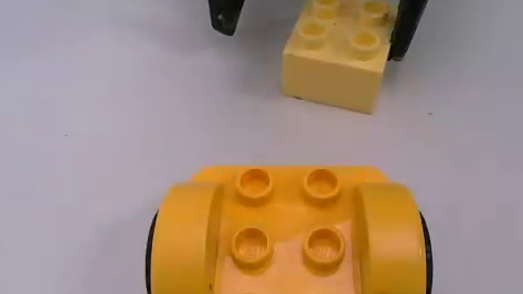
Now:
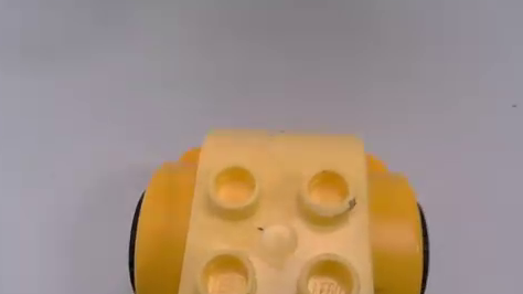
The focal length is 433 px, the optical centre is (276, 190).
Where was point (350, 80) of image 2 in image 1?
[274, 103]
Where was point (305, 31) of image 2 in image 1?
[229, 61]
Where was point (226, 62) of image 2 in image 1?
[154, 100]
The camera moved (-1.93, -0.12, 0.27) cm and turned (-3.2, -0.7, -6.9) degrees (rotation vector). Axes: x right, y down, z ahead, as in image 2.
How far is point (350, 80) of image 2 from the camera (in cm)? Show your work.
Same point in image 1: (274, 103)
Lens distortion: small
Corrected for the turn = (274, 103) rotated by (3.2, 0.7, 6.9) degrees = (291, 78)
Shift in x = 291 - 350 = -59 px
Pixels from centre = 291 - 276 = 15 px
Depth = (focal length · move right - pixels from centre · move ahead) / shift = (433 · (-1.93) - 15 · 0.27) / (-59) = (-835.69 - 4.05) / (-59) = -839.74 / (-59) = 14.2 cm
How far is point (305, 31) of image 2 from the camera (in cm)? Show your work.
Same point in image 1: (229, 61)
Lens distortion: small
Corrected for the turn = (229, 61) rotated by (3.2, 0.7, 6.9) degrees = (251, 30)
Shift in x = 251 - 305 = -54 px
Pixels from centre = 251 - 276 = -25 px
Depth = (focal length · move right - pixels from centre · move ahead) / shift = (433 · (-1.93) - (-25) · 0.27) / (-54) = (-835.69 - (-6.75)) / (-54) = -828.94 / (-54) = 15.4 cm
